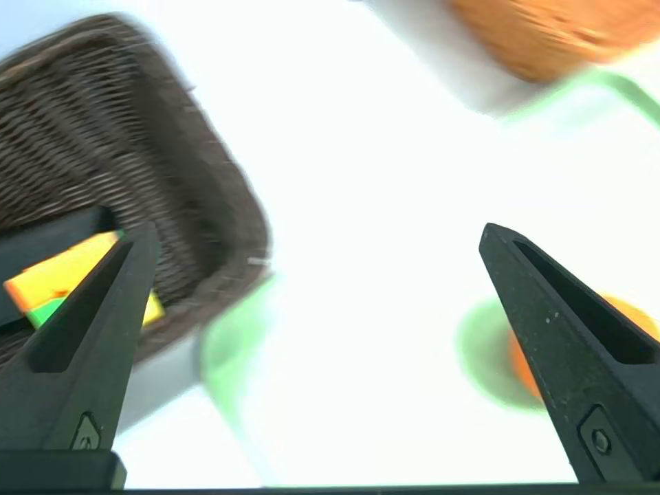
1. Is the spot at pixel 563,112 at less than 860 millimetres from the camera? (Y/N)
Y
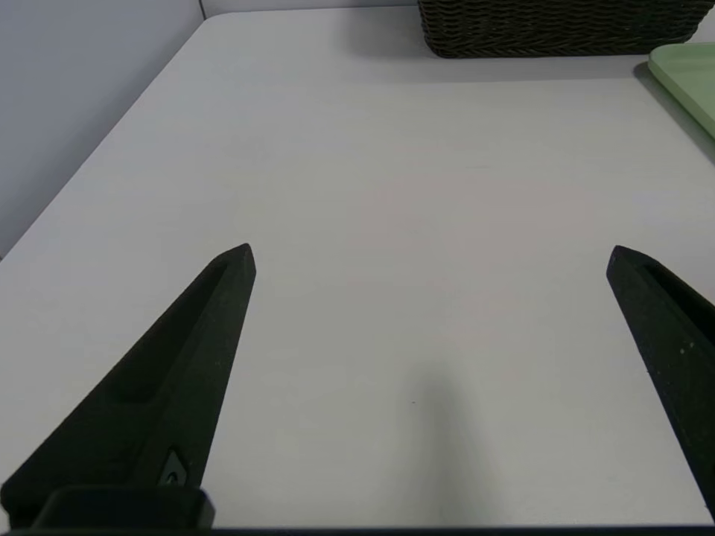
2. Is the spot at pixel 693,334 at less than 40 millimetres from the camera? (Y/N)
N
